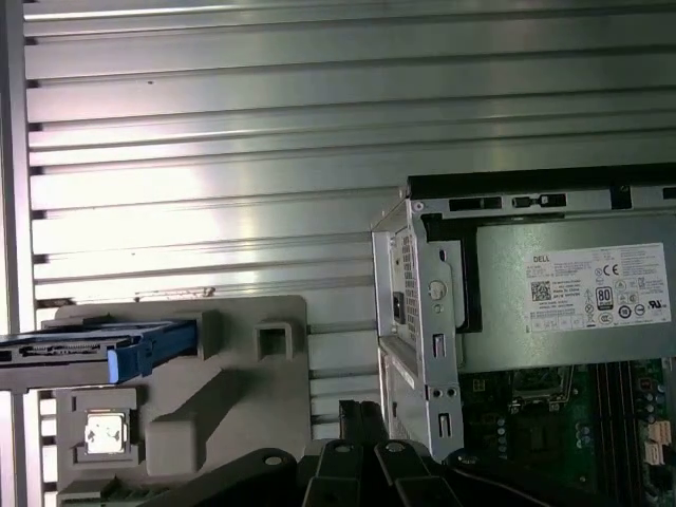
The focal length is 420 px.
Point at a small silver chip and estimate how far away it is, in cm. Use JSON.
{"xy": [107, 427], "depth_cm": 34.3}
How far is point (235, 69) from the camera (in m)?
0.380
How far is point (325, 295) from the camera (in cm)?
37.4
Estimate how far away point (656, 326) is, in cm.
21.9
